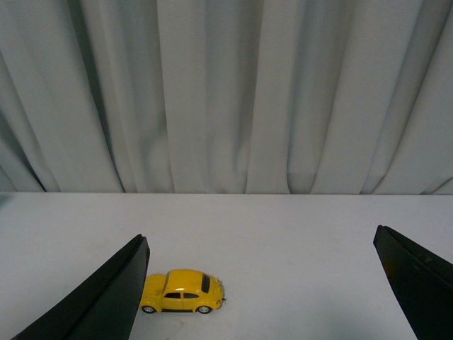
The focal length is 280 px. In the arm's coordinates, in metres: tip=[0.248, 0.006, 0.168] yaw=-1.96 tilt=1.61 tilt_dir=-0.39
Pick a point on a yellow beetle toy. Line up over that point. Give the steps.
Yellow beetle toy: at (182, 292)
Where the gripper would land: below the picture
Error right in the picture ≈ -0.064 m
Error up in the picture ≈ 0.152 m
Picture right, in the arm's axes = (cos(yaw), sin(yaw)) = (cos(-1.96), sin(-1.96)) = (-0.379, -0.925)
Picture up, in the arm's axes = (-sin(yaw), cos(yaw)) = (0.925, -0.379)
Move = error right * picture right + error up * picture up = -0.064 * (-0.379, -0.925) + 0.152 * (0.925, -0.379) = (0.165, 0.002) m
Goal = tip + move = (0.248, 0.006) + (0.165, 0.002) = (0.413, 0.008) m
Distance to move = sqrt(0.165^2 + 0.002^2) = 0.165 m
Lined up already (within 0.02 m)? 0.165 >= 0.02, so no
